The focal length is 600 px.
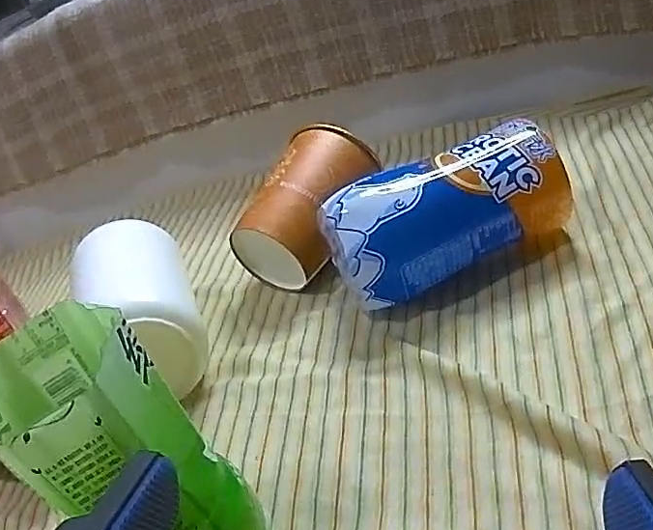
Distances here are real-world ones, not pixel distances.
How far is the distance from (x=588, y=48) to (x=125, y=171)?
0.405 metres

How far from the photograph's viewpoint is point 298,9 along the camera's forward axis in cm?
41.2

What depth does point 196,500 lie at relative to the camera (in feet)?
0.586

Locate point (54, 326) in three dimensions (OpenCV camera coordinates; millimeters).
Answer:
(-85, 18, 171)

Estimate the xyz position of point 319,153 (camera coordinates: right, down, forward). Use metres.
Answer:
(-0.005, -0.066, 0.353)

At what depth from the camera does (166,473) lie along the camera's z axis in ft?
0.368

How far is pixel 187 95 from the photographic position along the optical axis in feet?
1.507

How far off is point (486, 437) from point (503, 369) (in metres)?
0.039

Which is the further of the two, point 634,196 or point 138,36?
point 138,36

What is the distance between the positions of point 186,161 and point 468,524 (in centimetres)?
39.2

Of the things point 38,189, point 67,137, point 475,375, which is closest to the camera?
point 475,375

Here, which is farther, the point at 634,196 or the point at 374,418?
the point at 634,196

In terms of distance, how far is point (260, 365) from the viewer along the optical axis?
0.312 meters

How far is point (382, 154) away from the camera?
1.511ft

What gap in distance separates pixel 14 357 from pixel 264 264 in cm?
18.9

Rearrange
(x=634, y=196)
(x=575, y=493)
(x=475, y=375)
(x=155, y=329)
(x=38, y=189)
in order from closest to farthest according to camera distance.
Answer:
(x=575, y=493) < (x=475, y=375) < (x=155, y=329) < (x=634, y=196) < (x=38, y=189)

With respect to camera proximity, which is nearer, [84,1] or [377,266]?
[377,266]

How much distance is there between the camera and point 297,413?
0.915 ft

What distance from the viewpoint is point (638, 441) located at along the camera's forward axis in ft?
0.671

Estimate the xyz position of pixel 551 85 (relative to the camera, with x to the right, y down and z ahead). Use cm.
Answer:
(17.6, -14.5, 43.5)

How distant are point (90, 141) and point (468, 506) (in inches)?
16.95

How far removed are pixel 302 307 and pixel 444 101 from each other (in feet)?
0.707

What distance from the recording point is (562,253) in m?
0.306
